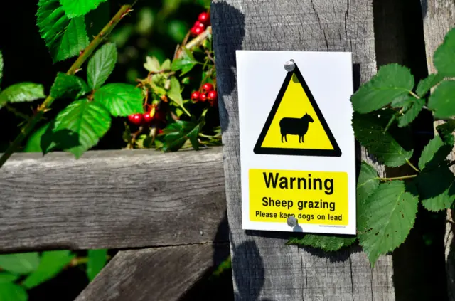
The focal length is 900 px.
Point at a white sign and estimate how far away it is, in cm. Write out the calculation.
Location: (296, 141)
Edges: (289, 52), (303, 231)
Apparent size = sqrt((303 - 289)^2 + (231 - 52)^2) = 180 px
Real size ≈ 19.9 cm
Distance = focal length * real size / apparent size = 900 * 19.9 / 180 = 99.5 cm
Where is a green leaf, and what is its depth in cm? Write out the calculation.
Location: (386, 219)
Edges: (368, 258), (403, 182)
Apparent size = sqrt((403 - 368)^2 + (258 - 182)^2) = 84 px
Real size ≈ 8.9 cm
Distance = focal length * real size / apparent size = 900 * 8.9 / 84 = 95.4 cm
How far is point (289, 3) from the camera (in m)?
0.99
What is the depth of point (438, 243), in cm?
128.9
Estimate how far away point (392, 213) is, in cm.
95.0
